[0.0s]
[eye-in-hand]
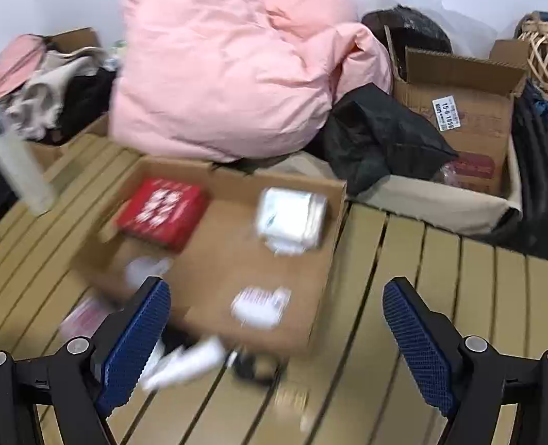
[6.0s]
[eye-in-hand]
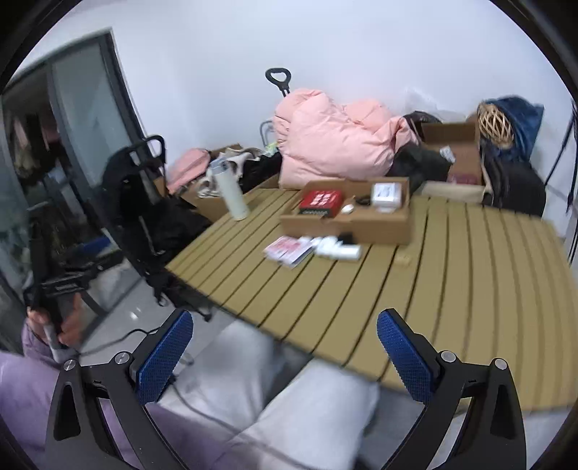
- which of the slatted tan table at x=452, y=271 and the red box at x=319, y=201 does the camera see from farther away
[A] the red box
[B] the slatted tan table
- [A]
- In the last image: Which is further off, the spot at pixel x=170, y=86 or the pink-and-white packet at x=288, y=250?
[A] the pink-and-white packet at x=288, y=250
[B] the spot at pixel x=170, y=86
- [B]
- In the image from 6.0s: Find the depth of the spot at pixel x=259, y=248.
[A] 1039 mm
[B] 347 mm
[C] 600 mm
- [C]
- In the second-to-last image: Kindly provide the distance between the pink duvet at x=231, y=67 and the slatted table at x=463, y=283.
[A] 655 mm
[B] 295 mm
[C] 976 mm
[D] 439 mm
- [D]
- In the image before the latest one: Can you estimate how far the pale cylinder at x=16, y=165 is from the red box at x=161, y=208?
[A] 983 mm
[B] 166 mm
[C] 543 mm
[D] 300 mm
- [D]
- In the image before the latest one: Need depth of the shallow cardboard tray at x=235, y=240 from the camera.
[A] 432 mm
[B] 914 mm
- [A]
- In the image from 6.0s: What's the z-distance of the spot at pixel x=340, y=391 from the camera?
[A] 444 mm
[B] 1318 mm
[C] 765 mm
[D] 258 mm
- [D]
